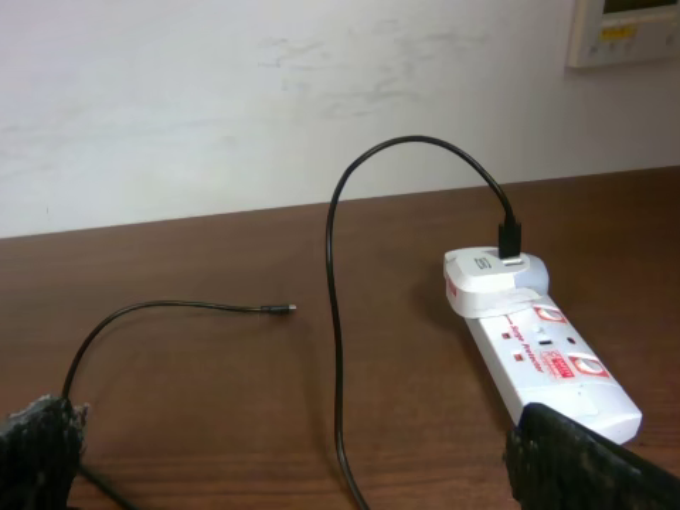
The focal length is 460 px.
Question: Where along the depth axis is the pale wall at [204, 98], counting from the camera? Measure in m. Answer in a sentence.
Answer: The camera is separated from the pale wall at [204, 98] by 0.547 m.

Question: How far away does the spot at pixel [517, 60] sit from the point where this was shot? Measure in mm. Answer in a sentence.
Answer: In camera coordinates, the spot at pixel [517, 60] has a depth of 566 mm.

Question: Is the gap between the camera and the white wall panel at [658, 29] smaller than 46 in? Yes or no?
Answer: Yes

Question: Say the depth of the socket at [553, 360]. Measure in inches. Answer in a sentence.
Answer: Along the camera's viewing axis, the socket at [553, 360] is 12.2 in out.

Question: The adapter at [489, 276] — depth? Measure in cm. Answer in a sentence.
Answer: Along the camera's viewing axis, the adapter at [489, 276] is 34.3 cm out.

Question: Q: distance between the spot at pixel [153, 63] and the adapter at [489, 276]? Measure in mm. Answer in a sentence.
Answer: In the real scene, the spot at pixel [153, 63] and the adapter at [489, 276] are separated by 443 mm, point to point.

